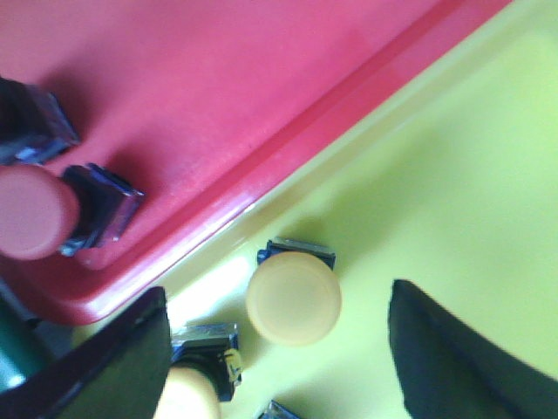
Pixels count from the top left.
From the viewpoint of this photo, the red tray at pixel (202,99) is 24 cm away.
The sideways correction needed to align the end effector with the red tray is 4 cm to the left.
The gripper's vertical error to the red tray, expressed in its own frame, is 4 cm up.
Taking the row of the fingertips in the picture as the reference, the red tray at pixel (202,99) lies above it.
